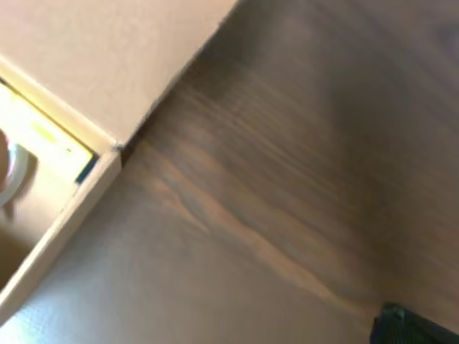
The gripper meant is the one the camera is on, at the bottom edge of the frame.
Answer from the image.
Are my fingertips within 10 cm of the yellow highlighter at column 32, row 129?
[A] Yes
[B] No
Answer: B
